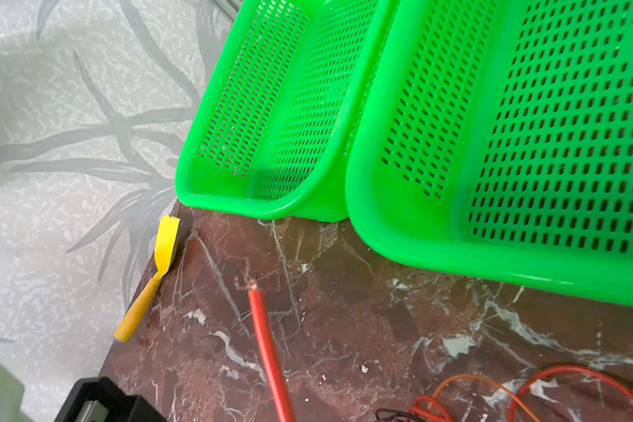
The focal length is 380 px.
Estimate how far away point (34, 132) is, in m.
0.585
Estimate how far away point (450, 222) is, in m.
0.292
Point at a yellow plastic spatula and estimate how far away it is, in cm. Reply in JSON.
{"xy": [167, 225], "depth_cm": 60.4}
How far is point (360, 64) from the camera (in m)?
0.287
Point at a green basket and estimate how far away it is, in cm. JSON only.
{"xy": [597, 148], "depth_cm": 24.3}
